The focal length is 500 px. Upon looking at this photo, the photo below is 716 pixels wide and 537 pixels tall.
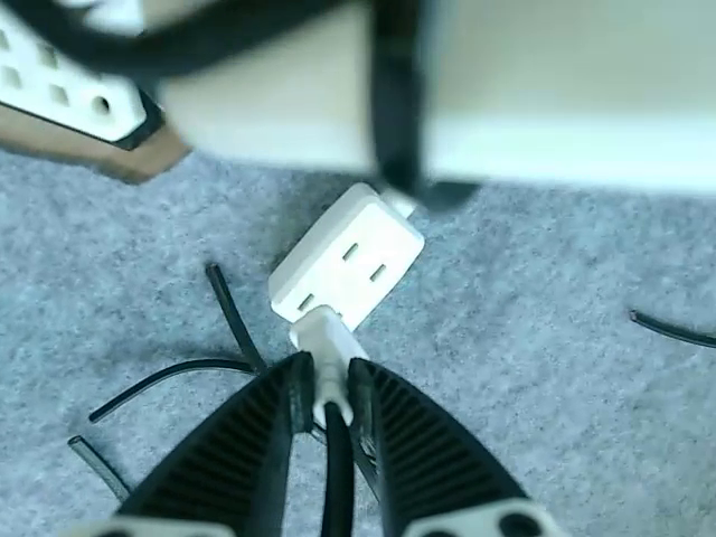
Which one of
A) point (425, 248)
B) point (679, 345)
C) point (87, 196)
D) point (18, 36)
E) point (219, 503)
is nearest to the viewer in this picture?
point (219, 503)

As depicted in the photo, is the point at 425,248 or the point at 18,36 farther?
the point at 425,248

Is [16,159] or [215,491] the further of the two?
[16,159]

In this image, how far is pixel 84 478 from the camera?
190 millimetres

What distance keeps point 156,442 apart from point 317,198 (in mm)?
111

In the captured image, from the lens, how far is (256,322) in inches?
7.27

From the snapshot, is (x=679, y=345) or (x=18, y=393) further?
(x=679, y=345)

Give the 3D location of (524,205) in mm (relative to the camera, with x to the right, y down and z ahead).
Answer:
(60, -25, 197)

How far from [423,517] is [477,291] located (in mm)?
136

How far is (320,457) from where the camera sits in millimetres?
215

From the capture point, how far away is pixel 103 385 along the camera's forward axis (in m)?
0.178

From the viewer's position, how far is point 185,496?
80 millimetres

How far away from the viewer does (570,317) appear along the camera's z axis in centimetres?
22.7

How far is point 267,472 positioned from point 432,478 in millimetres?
28

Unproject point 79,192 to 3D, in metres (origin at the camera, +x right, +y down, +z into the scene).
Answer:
(-0.087, -0.023, 0.152)

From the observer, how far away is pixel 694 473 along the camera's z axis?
30.4 cm

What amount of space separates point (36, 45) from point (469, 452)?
0.452 feet

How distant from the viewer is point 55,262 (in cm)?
15.8

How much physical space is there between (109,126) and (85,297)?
5.9cm

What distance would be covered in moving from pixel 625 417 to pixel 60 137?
0.913 ft

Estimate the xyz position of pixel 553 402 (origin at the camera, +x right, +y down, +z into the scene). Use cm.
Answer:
(8.9, 6.4, 24.5)

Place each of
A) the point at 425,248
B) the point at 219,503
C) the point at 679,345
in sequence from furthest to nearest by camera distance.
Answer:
the point at 679,345 > the point at 425,248 > the point at 219,503

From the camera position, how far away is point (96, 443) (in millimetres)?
186
